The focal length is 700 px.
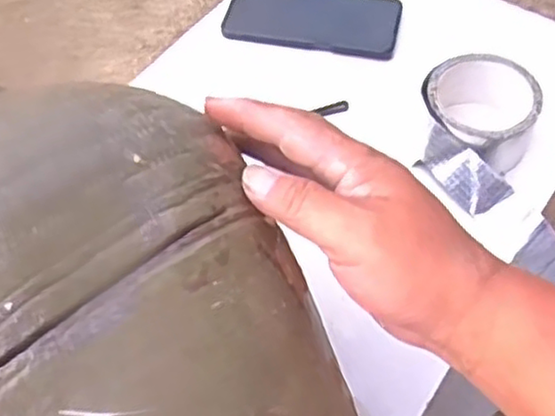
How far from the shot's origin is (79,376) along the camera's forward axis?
262mm

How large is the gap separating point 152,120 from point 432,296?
144 mm

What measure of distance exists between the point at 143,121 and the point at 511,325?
18.0 centimetres

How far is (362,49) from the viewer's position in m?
0.654

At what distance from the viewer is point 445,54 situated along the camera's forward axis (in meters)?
0.640

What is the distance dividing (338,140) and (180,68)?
1.173ft

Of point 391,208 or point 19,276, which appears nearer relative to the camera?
point 19,276

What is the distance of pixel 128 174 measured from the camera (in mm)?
290

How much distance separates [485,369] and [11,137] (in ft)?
0.722

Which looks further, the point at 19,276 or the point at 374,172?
the point at 374,172

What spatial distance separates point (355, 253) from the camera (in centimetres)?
30.0

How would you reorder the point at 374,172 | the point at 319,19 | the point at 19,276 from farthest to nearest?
the point at 319,19 → the point at 374,172 → the point at 19,276

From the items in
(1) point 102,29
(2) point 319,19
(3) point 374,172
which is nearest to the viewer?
(3) point 374,172

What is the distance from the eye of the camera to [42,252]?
265 mm

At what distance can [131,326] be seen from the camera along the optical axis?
271mm

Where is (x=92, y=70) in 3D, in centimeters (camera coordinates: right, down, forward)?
(-30.9, -23.0, 118.4)

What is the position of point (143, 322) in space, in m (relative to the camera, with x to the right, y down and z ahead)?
(-0.051, 0.044, 0.273)

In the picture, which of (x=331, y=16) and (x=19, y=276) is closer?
(x=19, y=276)

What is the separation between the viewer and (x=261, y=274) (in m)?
0.313

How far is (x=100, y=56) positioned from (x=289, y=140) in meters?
0.953

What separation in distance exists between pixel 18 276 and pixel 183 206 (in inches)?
2.83

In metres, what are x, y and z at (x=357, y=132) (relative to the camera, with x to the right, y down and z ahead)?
(0.070, -0.066, 0.606)

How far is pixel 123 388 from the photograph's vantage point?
26.5cm
